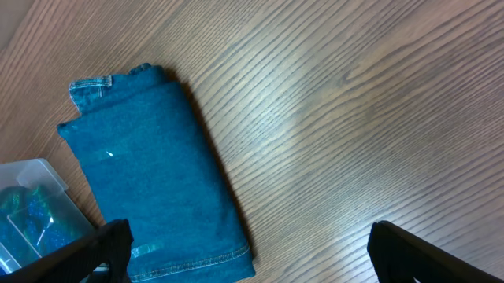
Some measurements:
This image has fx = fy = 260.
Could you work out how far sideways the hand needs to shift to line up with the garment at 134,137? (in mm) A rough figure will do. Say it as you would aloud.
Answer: left by one hundred forty-two millimetres
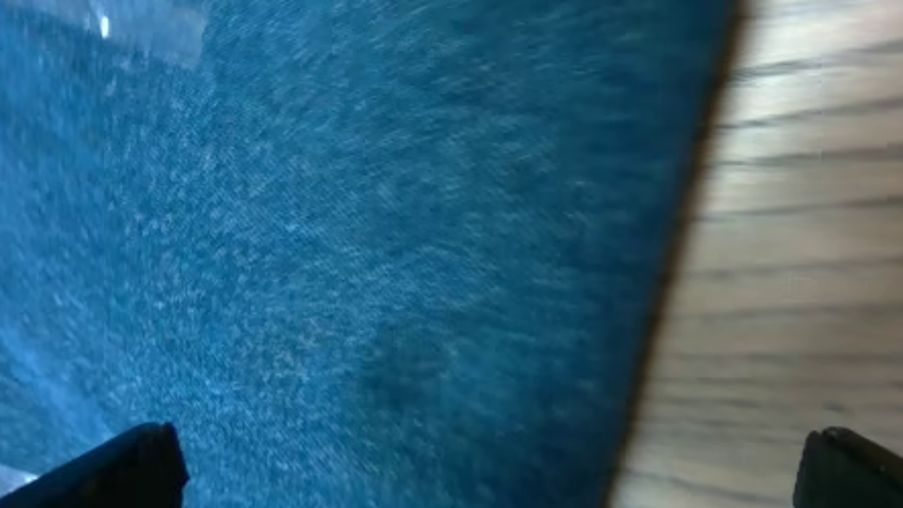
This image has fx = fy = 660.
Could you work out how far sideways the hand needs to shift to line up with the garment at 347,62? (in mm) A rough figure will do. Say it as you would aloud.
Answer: left by twenty-four millimetres
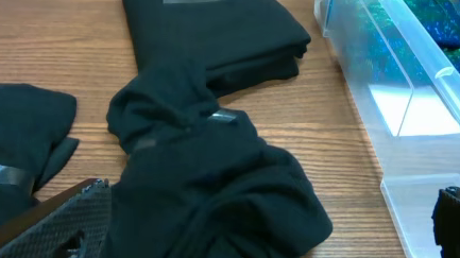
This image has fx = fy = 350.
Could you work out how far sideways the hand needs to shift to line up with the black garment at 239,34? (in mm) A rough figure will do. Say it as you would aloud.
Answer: left by thirty-four millimetres
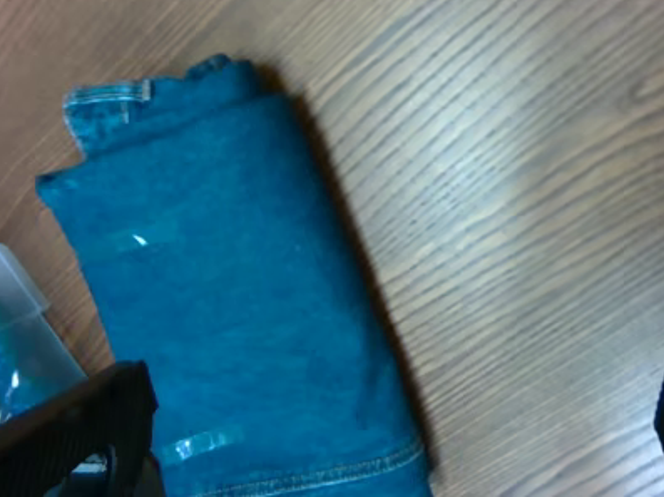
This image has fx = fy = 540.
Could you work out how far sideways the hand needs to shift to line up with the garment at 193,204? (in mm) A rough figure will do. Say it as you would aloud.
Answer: left by one hundred twenty-six millimetres
